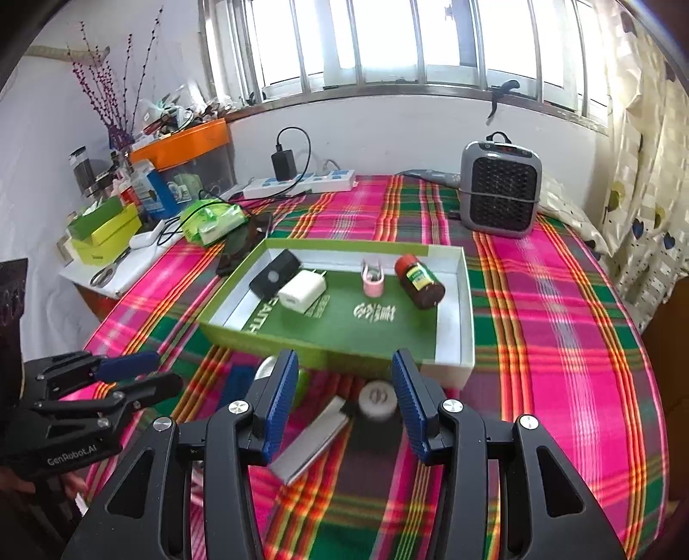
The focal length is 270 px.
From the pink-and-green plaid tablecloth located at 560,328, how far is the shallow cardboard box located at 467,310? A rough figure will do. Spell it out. one hundred seventeen millimetres
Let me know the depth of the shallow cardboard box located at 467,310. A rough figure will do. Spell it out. two hundred one millimetres
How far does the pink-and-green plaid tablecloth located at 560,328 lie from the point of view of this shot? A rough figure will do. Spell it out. one hundred ninety-seven millimetres
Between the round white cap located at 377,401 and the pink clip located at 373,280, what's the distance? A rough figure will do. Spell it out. one hundred thirty-one millimetres
